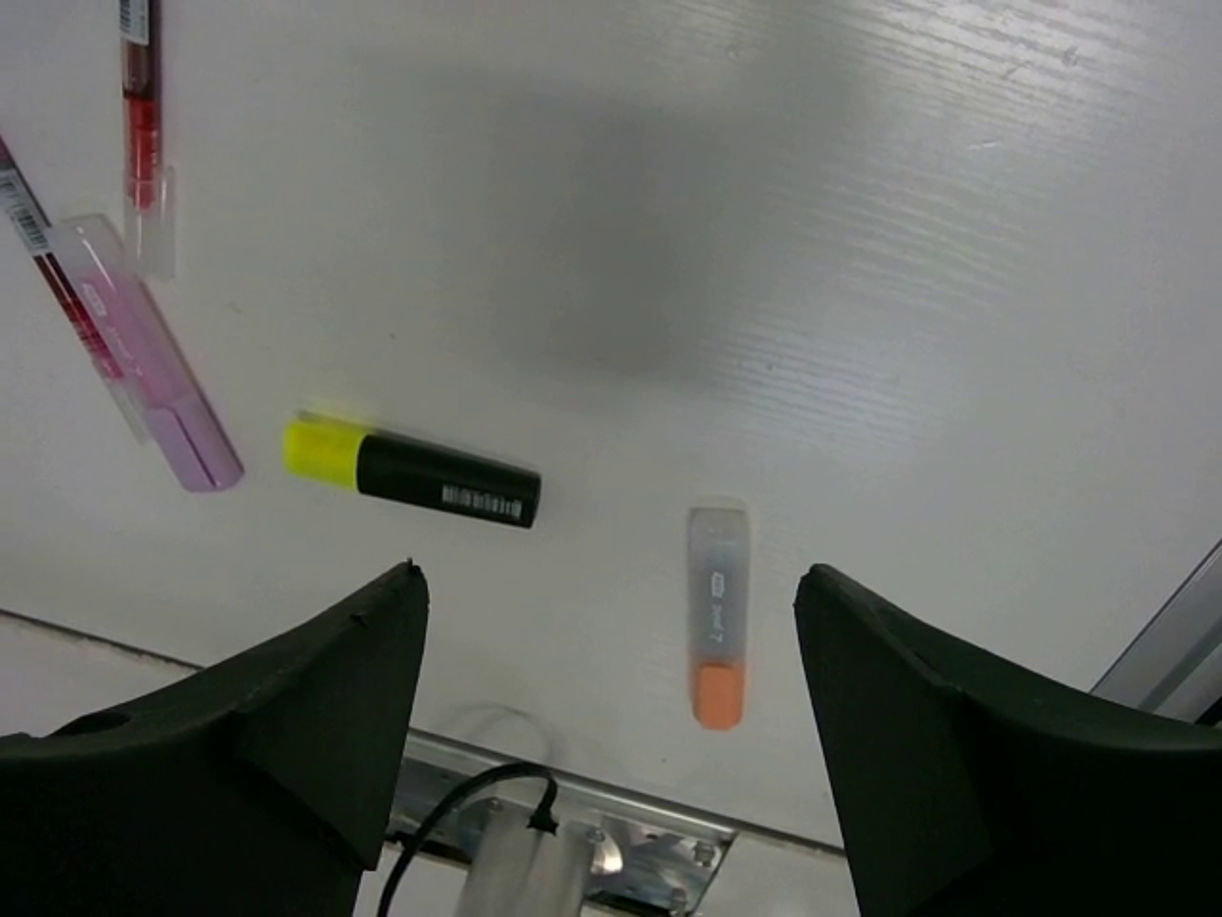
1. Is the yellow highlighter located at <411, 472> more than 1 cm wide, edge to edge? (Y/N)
Y
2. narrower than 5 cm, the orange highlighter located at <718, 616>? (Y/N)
Y
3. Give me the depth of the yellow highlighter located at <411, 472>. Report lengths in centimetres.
30.3 cm, roughly.
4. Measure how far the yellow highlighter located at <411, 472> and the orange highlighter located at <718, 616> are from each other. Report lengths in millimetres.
Approximately 140 mm.
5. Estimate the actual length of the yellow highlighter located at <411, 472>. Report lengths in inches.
Around 4.2 in long.
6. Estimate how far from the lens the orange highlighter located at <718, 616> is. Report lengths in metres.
It's about 0.318 m away.
